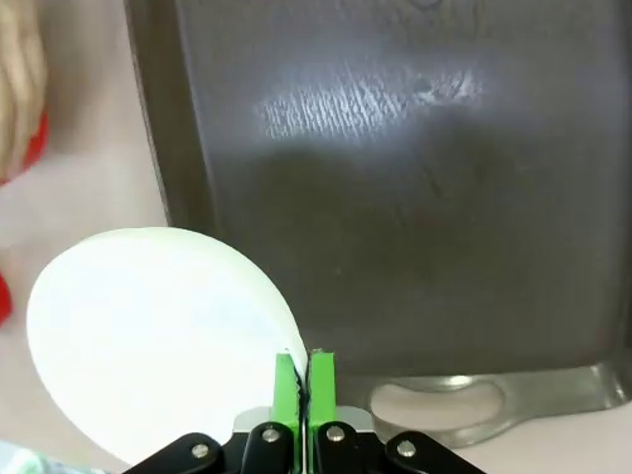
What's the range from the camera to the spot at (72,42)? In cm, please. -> 25.2
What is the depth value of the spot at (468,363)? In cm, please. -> 26.9
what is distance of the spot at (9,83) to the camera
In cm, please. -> 18.5
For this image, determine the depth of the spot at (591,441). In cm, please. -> 27.6
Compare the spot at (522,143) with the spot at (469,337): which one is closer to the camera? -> spot at (522,143)
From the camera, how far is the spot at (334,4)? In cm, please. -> 21.4
